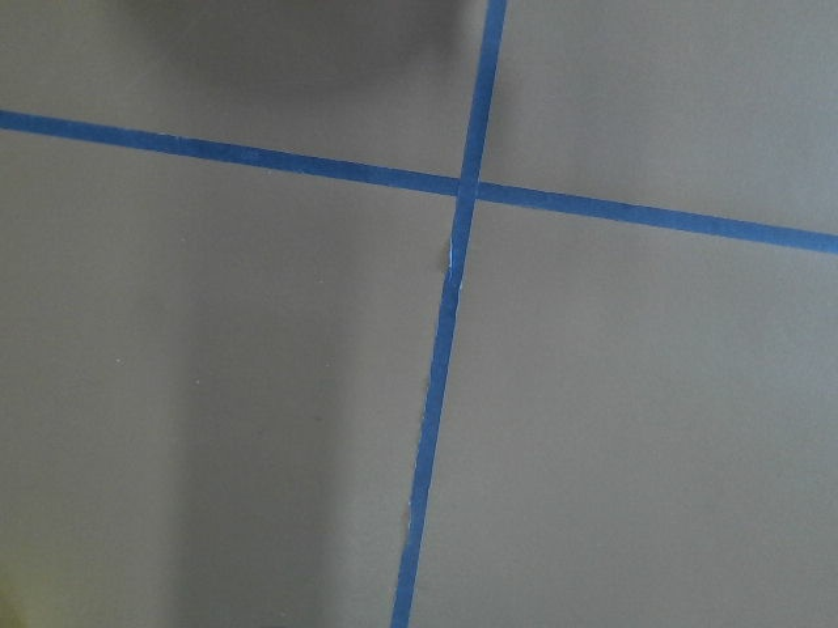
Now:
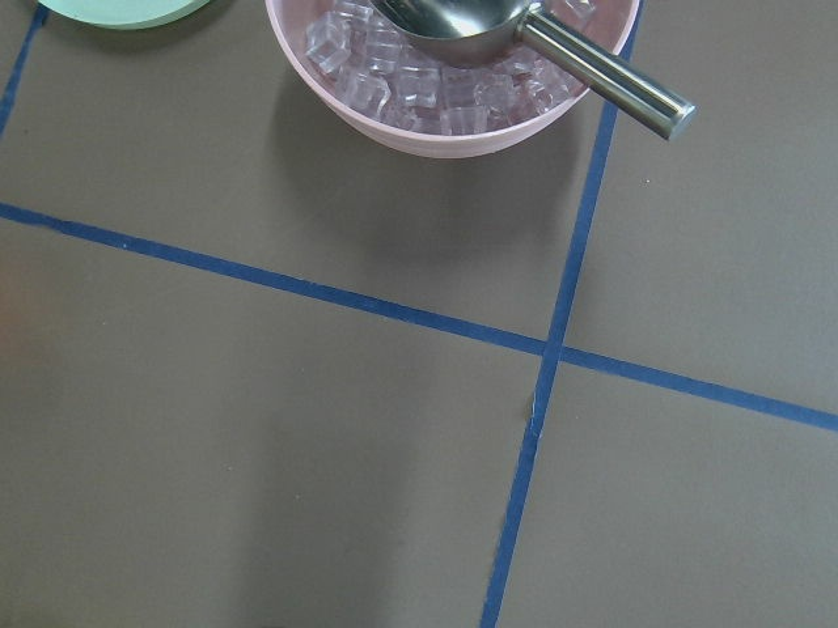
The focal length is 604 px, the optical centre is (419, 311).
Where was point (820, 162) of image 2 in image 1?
out of view
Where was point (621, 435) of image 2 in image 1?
[551, 276]
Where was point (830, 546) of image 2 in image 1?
[785, 372]
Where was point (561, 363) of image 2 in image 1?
[478, 201]
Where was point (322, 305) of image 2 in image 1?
[194, 163]
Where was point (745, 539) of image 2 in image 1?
[692, 374]
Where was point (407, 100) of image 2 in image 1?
out of view
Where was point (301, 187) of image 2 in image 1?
[148, 20]
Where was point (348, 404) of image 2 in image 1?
[241, 275]
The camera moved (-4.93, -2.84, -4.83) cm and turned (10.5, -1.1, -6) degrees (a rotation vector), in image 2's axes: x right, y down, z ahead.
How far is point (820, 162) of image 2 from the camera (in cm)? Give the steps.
Same point in image 1: out of view, so can't triangulate
Depth by eye: about 40.6 cm
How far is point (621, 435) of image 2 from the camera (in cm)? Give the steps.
Same point in image 1: (551, 276)
Lens distortion: small
With the camera's turn undone = (551, 276) rotated by (-10.5, 1.1, 6) degrees = (561, 402)
Disparity in x = 561 - 621 = -60 px
Pixels from centre = 561 - 419 = 142 px
Depth = (focal length * move right - pixels from centre * move ahead) / disparity = (604 * (-4.93) - 142 * (-4.83)) / (-60) = (-2977.72 - (-685.86)) / (-60) = -2291.86 / (-60) = 38.2 cm
